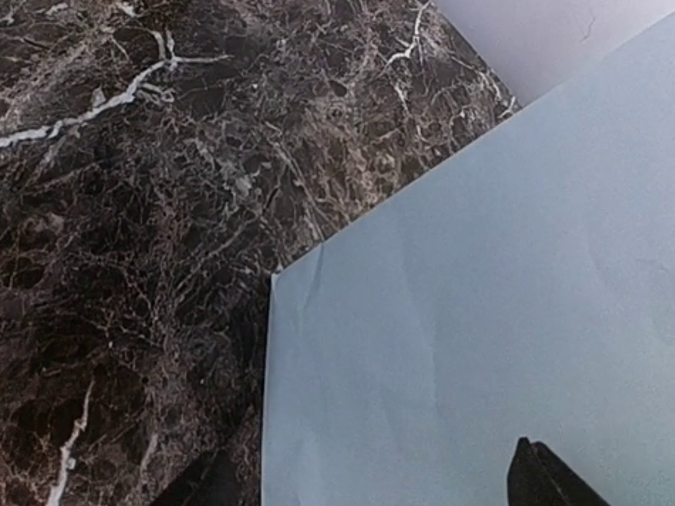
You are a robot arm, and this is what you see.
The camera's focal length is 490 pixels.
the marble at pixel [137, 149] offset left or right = Left by 4.8 in.
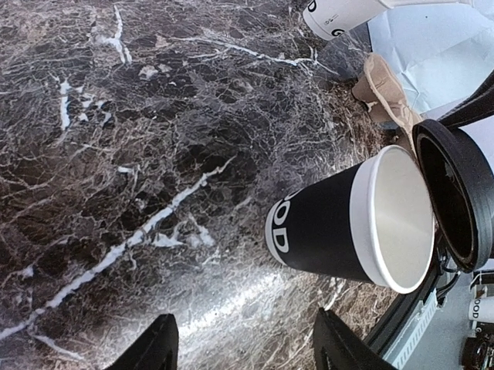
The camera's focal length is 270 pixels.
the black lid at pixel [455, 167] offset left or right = Right by 3.4 in.
